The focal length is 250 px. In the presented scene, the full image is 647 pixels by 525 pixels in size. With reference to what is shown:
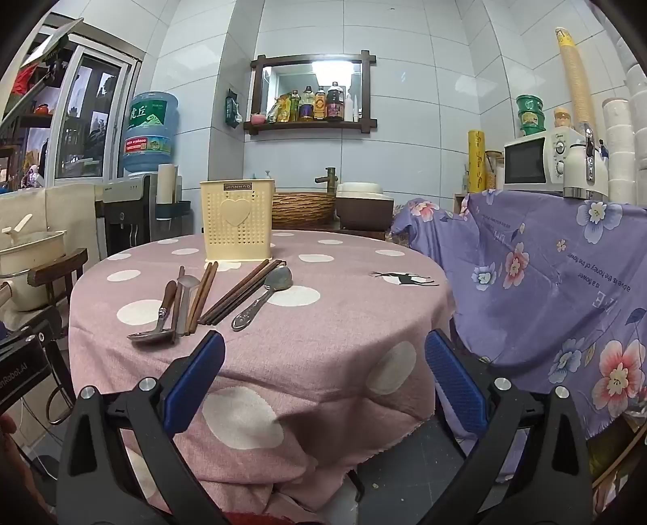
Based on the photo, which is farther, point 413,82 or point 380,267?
point 413,82

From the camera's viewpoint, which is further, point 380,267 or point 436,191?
point 436,191

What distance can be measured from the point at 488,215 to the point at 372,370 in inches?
40.66

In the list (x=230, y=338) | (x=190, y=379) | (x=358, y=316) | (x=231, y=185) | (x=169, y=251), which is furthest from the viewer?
(x=169, y=251)

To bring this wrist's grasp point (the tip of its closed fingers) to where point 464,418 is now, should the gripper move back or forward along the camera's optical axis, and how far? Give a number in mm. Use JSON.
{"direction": "back", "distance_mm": 66}

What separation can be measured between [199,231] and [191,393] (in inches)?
45.75

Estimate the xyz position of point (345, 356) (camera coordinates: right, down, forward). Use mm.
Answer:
(17, 78, 191)

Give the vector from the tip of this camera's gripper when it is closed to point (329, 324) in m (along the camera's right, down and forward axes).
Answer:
(0.004, 0.025, 0.107)

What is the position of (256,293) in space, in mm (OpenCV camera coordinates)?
(-85, 42, 305)

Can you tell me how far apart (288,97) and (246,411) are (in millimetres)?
1464

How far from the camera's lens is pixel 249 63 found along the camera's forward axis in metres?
1.155

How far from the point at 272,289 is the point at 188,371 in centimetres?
24.4

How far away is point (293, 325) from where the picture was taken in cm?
23.2

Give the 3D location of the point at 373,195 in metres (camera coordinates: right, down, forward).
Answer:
(0.180, -0.243, 0.888)

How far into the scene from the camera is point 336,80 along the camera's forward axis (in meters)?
1.201

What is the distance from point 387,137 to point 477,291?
3.152 feet

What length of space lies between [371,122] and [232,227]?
1130 mm

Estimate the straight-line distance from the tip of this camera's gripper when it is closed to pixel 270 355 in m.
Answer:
0.077

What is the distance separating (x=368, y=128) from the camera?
1.227 metres

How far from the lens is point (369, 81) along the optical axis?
1.156 m

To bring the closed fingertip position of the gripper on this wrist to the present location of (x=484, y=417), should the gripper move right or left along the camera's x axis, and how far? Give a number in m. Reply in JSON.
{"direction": "right", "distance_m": 0.047}

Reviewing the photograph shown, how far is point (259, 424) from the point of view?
0.149m

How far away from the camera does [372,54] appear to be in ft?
3.689

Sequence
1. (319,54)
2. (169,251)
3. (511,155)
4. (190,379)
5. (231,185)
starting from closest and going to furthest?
(190,379)
(231,185)
(169,251)
(511,155)
(319,54)

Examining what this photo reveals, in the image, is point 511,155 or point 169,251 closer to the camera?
point 169,251

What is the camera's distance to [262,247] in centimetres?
45.5

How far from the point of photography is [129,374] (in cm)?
14.3
